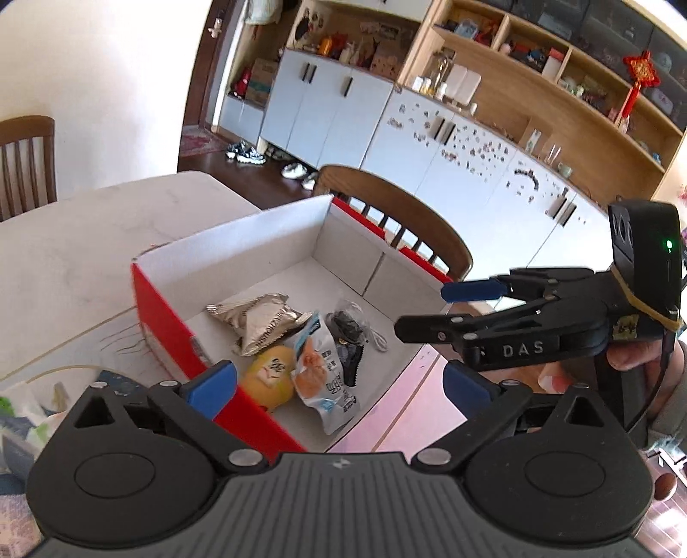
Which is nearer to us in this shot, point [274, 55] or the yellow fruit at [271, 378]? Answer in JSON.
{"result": "yellow fruit at [271, 378]"}

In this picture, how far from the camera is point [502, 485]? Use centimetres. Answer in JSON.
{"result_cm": 4.6}

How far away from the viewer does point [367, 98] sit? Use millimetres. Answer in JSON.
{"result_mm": 1817}

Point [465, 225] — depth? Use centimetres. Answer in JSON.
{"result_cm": 180.4}

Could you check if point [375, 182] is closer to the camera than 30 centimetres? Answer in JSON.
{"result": false}

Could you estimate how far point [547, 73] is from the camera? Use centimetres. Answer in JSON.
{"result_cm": 122.1}

